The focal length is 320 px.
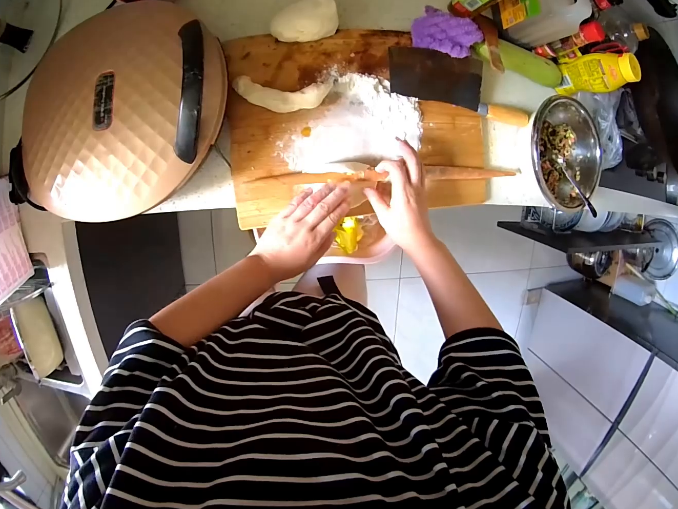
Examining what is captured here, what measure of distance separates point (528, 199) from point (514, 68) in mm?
253

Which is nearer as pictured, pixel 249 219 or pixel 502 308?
pixel 249 219

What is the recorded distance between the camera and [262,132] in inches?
16.53

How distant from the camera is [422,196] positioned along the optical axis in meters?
0.41

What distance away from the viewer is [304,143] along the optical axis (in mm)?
433

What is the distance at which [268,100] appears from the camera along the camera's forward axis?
388 millimetres

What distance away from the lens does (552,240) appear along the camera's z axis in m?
0.74

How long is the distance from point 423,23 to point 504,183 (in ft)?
1.03

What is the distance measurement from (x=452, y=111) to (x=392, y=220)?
21.3cm

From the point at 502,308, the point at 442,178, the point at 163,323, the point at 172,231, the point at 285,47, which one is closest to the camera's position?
the point at 163,323

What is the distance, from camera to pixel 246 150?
42.2cm

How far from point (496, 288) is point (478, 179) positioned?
1315 mm

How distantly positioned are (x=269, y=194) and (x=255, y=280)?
13.7 centimetres

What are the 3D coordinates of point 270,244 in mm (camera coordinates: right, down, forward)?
(-91, -13, 410)

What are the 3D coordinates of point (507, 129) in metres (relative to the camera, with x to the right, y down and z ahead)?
(0.314, -0.228, 0.487)

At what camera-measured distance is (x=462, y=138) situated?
464 millimetres

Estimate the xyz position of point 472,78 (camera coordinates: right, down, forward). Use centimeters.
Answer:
(21.7, -27.9, 41.4)

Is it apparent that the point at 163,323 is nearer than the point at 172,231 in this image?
Yes

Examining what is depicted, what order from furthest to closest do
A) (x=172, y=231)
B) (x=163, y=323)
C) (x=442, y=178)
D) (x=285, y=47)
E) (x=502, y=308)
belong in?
1. (x=502, y=308)
2. (x=172, y=231)
3. (x=442, y=178)
4. (x=285, y=47)
5. (x=163, y=323)

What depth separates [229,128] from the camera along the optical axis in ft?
1.36

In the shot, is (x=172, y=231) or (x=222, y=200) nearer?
(x=222, y=200)

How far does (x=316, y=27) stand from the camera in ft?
1.13

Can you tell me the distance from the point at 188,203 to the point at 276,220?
155 millimetres
